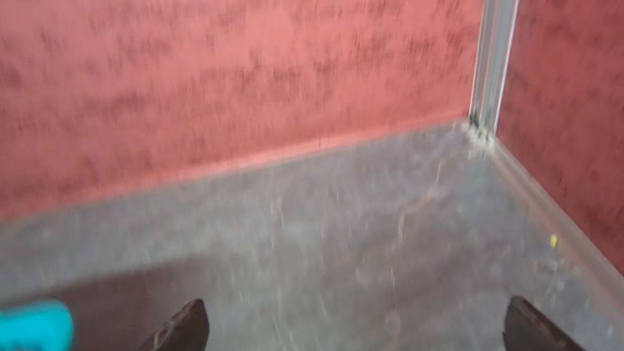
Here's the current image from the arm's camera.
(1) What horizontal-and-vertical displacement aligns the gripper with the teal perforated basket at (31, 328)? No need to be exact.
Solution: left by 22 cm / down by 11 cm
(2) Compute the depth of the teal perforated basket in camera coordinates. No need to be exact.
Solution: 21 cm
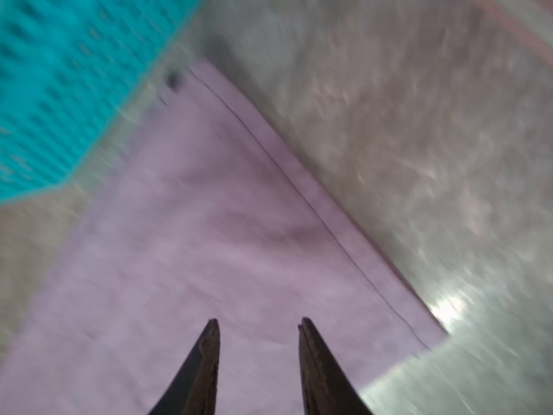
(3) What horizontal-and-vertical displacement aligns the gripper with the teal perforated basket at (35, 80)? No need to be exact.
Solution: left by 11 cm / up by 9 cm
(4) Compute the depth of the cloth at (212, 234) in camera coordinates. No need to be exact.
Solution: 18 cm
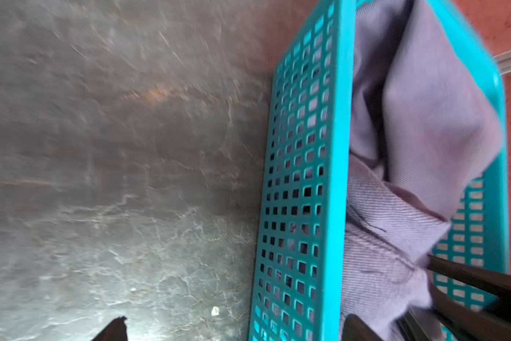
(5) What horizontal-and-vertical displacement aligns the gripper with the cloth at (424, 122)? No need to be exact.
Solution: right by 15 cm / up by 4 cm
(6) Compute the depth of the teal perforated basket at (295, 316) in camera coordinates. No need to be exact.
Solution: 14 cm
